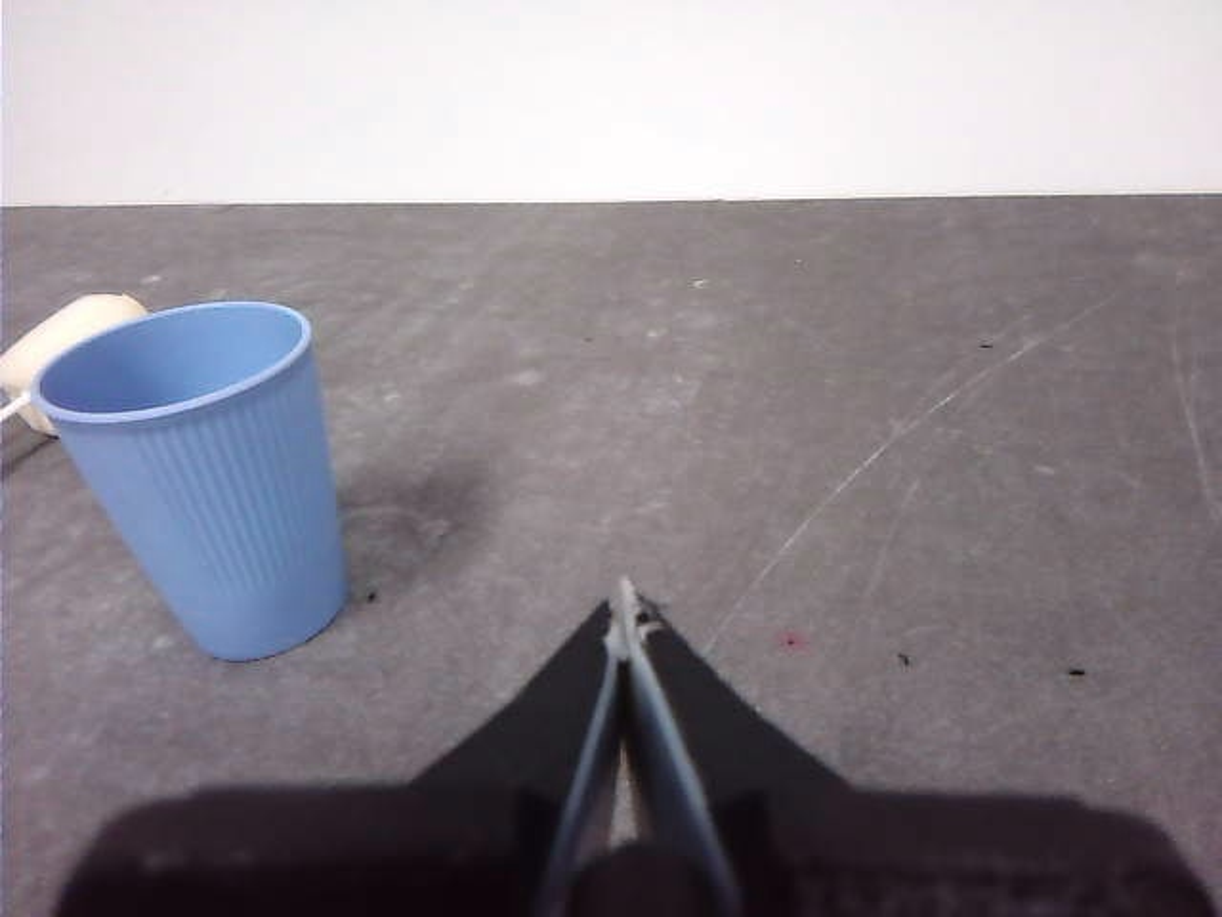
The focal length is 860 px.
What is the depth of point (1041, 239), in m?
0.600
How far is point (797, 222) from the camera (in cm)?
67.1
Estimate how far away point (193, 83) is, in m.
0.761
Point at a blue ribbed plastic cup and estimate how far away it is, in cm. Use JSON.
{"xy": [184, 411], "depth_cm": 24.4}
